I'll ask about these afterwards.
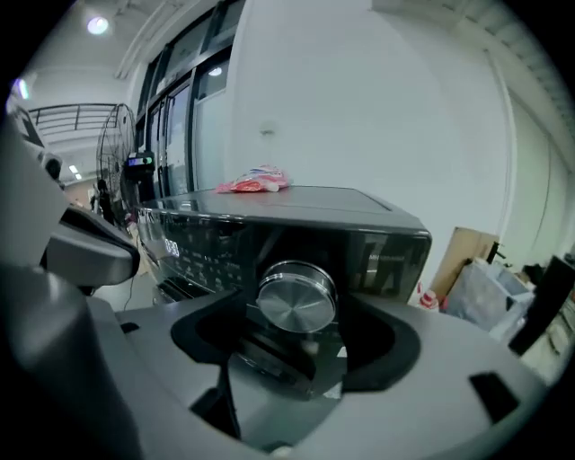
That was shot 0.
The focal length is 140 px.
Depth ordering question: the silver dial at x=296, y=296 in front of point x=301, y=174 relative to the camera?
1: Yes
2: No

1

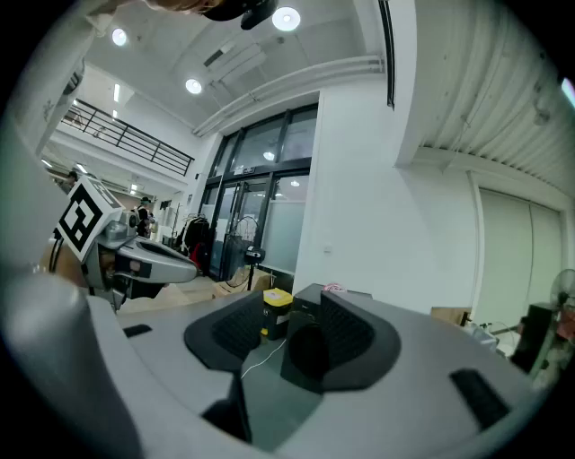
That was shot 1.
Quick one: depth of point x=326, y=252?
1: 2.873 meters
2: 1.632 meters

2

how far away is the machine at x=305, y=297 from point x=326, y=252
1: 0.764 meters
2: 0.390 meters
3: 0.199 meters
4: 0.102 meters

1

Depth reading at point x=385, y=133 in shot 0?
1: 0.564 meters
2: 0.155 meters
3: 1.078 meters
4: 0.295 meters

1

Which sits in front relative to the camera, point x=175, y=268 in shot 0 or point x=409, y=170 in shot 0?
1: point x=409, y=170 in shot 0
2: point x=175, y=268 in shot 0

2

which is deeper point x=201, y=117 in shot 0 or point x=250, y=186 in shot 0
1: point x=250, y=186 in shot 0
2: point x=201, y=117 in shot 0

2

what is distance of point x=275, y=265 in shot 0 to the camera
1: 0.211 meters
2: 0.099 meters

2

